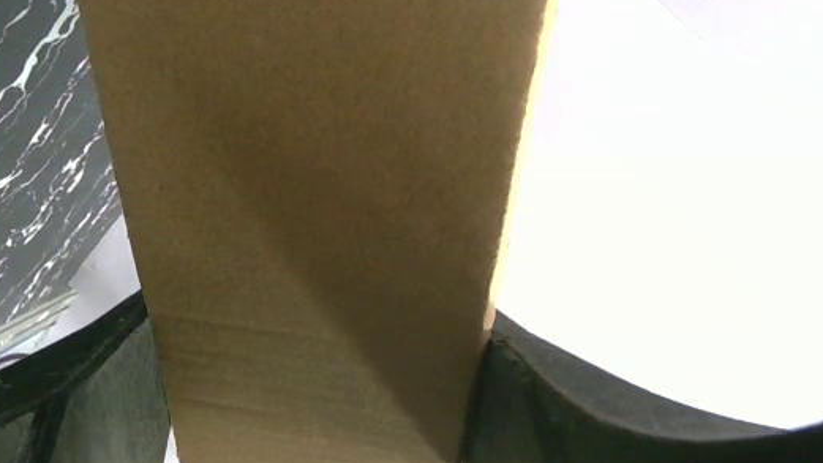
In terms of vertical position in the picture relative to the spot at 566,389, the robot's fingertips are further up.
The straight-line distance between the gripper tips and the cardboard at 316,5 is 3.5 inches.
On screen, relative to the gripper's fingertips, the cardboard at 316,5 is higher.
